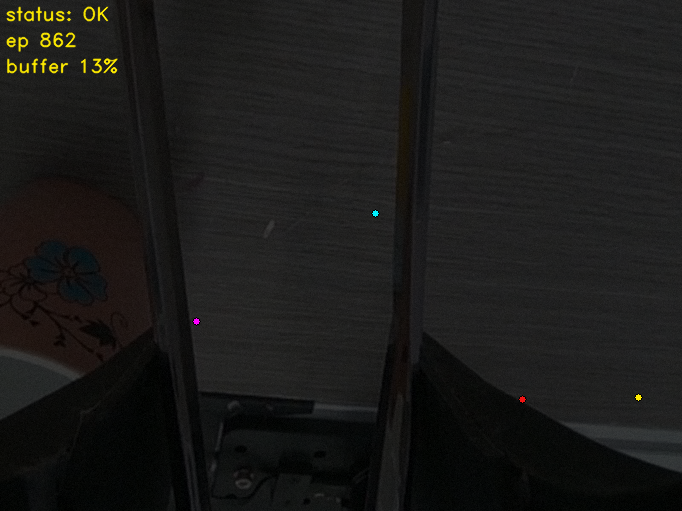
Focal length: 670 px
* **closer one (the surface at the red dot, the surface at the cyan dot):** surface at the cyan dot
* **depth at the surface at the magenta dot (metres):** 0.29
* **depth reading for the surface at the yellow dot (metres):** 0.35
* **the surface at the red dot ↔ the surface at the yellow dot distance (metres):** 0.06
